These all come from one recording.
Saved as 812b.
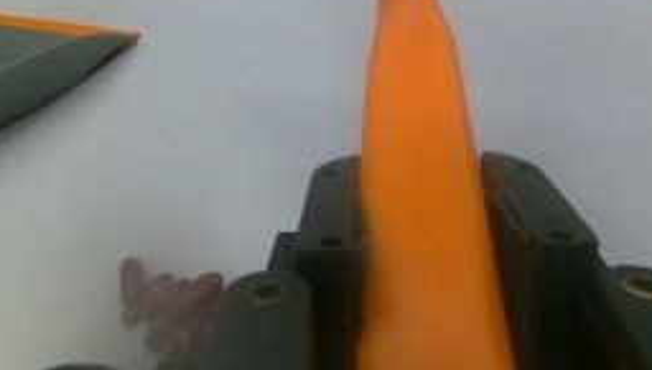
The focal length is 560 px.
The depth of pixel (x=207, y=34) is 28.2 cm.
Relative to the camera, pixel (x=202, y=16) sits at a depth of 29.6 cm.
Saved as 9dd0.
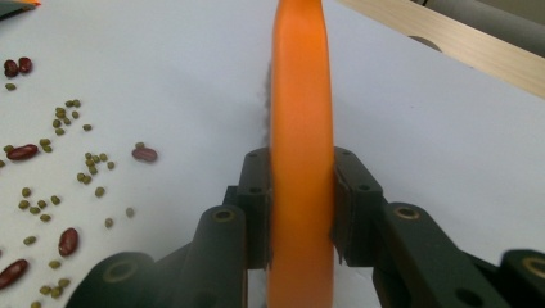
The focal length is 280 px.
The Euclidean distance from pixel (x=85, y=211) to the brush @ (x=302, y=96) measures 15.0 cm.
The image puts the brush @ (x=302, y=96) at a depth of 8.3 cm.
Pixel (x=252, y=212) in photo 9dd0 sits 7.5 cm from the camera.
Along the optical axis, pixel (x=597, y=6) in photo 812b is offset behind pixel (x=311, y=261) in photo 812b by 16.9 cm.
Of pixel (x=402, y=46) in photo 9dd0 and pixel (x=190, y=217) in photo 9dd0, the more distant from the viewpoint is pixel (x=402, y=46) in photo 9dd0.
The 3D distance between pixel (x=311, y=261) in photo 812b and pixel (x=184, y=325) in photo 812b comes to 9.7 cm.
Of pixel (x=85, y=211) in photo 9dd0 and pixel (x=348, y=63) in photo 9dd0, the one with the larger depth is pixel (x=348, y=63) in photo 9dd0.
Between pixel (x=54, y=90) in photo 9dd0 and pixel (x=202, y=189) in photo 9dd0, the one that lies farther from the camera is pixel (x=54, y=90) in photo 9dd0.
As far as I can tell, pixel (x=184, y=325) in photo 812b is 16.1 cm from the camera.
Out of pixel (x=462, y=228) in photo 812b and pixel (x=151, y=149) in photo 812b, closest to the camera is pixel (x=462, y=228) in photo 812b.
